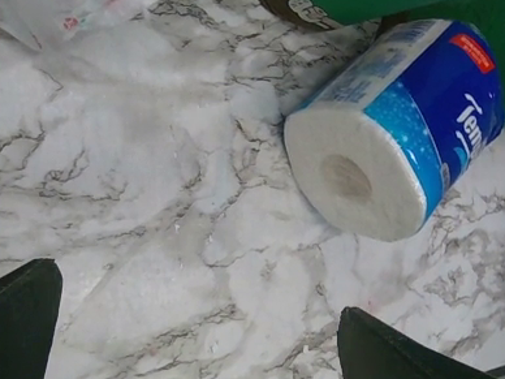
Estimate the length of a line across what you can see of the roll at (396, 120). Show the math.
True size ≈ 9.9 cm
Edge pixels: (349, 66), (451, 184)
Apparent size = sqrt((451 - 349)^2 + (184 - 66)^2) = 156 px
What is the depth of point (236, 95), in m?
0.34
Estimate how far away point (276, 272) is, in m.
0.39
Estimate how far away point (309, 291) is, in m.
0.41
